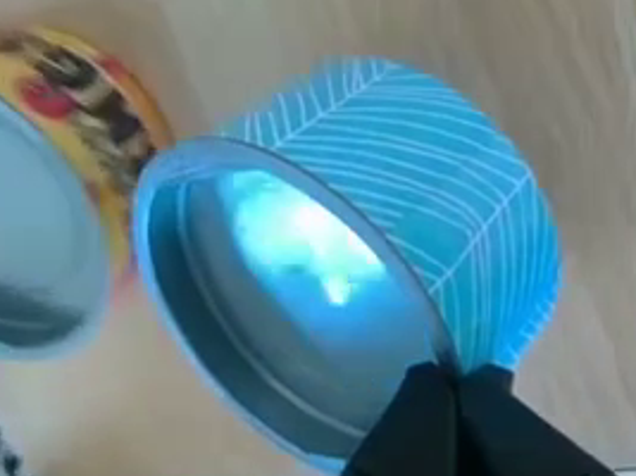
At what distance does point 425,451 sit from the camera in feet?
0.251

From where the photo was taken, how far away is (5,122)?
146 millimetres

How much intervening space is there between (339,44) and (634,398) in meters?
0.102

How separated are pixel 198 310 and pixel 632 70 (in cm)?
8.9

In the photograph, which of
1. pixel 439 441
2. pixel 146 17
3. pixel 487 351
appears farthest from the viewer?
pixel 146 17

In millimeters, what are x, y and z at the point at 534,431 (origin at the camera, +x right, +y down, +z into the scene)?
(23, 21, 81)

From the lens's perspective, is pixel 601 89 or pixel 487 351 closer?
pixel 487 351

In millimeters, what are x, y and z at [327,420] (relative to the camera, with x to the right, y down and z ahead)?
(2, 32, 137)

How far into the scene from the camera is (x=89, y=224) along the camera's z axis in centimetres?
15.0

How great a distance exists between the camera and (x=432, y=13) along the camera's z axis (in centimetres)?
14.3

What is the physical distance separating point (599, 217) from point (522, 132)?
0.078ft

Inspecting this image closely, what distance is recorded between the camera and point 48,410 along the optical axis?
230mm

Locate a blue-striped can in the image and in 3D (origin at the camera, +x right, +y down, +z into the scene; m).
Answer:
(387, 253), at (0.009, 0.002, 0.097)

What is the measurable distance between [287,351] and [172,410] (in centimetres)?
8.6

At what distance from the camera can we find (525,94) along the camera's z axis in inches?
5.69

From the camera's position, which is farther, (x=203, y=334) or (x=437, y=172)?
(x=203, y=334)

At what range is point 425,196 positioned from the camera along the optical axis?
10.4cm

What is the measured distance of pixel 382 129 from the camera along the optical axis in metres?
0.112
